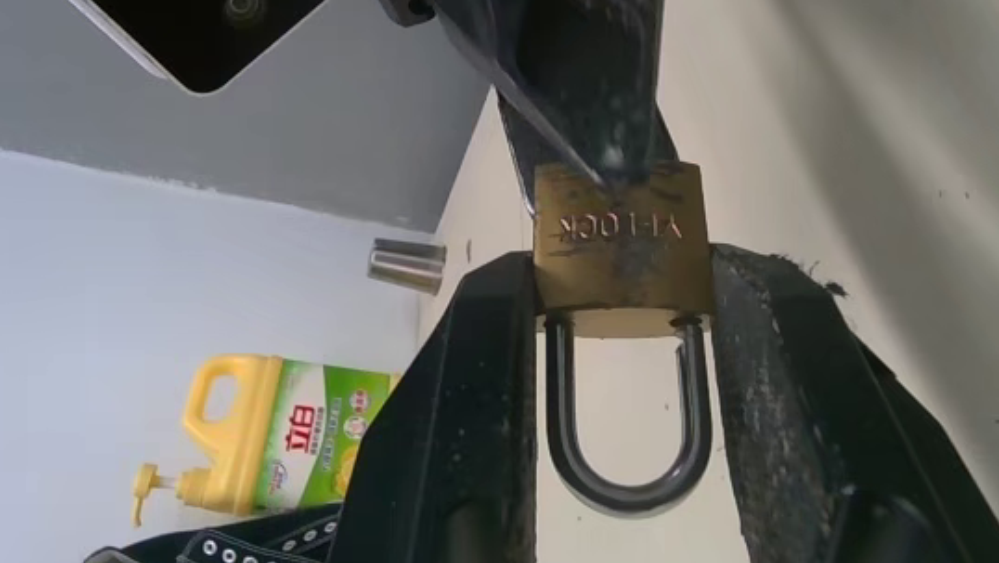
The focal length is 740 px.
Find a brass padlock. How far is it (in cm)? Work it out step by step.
Location: (621, 259)
Edge pixels: (533, 251), (708, 249)
Size in pixels = sqrt((708 - 533)**2 + (251 - 249)**2) = 175 px
Actual size ~ 2.3 cm
Depth = focal length * actual size / size in pixels = 740 * 2.3 / 175 = 9.7 cm
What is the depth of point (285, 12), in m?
0.16
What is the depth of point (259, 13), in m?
0.15
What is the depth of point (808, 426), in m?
0.06
